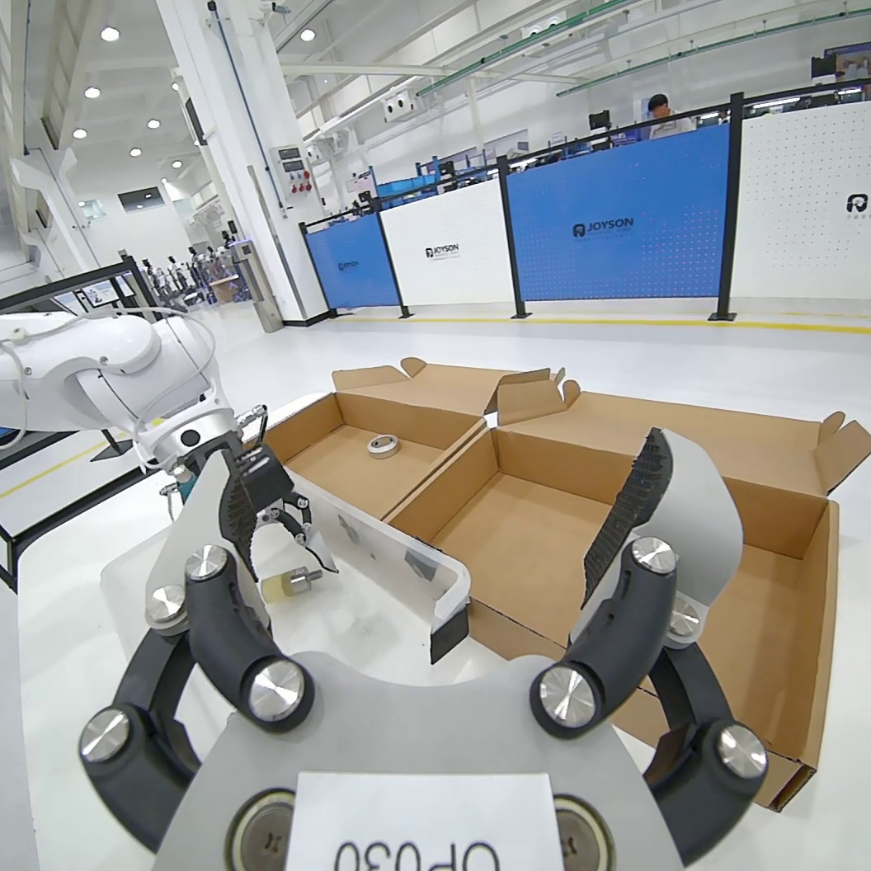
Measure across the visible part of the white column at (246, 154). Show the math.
Actual span ≈ 85.8 cm
Endpoints: (214, 165), (301, 138)
Apparent span = √((301 - 214)² + (165 - 138)²) = 91 px
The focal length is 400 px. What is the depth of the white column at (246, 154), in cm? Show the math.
Depth = focal length · actual span / apparent span = 400 · 85.8 / 91 = 377.1 cm
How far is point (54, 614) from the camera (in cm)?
45.2
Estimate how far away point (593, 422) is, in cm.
49.2
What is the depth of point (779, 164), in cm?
188.0
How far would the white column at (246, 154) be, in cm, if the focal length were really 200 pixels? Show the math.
Depth = focal length · actual span / apparent span = 200 · 85.8 / 91 = 188.6 cm
